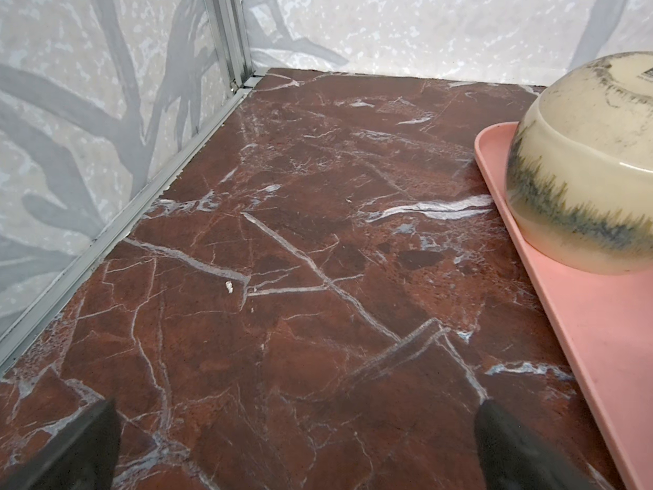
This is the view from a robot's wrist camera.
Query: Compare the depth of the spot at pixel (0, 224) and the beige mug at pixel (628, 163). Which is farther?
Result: The farther one is the spot at pixel (0, 224).
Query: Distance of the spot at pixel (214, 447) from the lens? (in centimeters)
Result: That's 16.7 centimeters.
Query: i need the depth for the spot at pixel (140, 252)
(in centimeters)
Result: Roughly 24.2 centimeters from the viewpoint.
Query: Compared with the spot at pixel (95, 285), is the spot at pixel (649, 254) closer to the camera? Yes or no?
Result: yes
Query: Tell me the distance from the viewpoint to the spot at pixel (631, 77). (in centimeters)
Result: Roughly 17.5 centimeters.
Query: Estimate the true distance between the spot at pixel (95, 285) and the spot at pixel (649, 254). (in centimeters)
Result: approx 31.5 centimeters
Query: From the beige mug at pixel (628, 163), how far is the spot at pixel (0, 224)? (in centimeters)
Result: Close to 38.1 centimeters.
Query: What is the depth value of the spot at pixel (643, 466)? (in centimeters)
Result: Somewhere near 16.1 centimeters.
